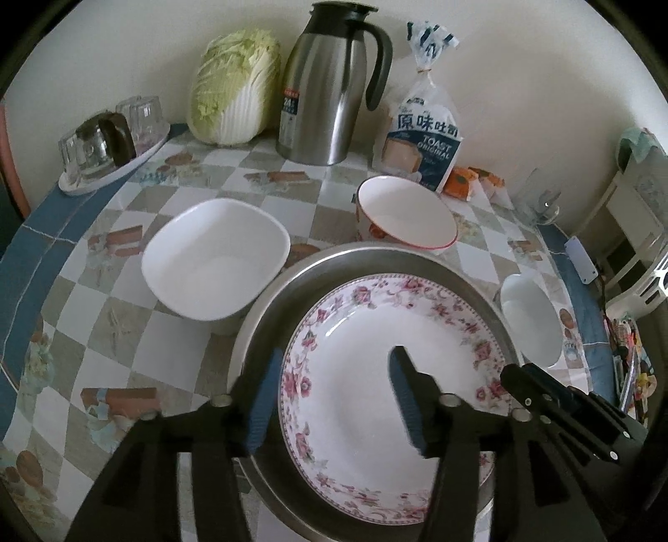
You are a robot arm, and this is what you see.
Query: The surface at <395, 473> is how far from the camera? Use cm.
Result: 13.8 centimetres
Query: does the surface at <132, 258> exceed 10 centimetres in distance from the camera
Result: yep
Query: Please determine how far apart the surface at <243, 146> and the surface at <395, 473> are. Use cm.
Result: 49.3 centimetres
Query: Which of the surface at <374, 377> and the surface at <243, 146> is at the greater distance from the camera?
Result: the surface at <243, 146>
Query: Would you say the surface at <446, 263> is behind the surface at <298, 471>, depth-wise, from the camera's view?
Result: yep
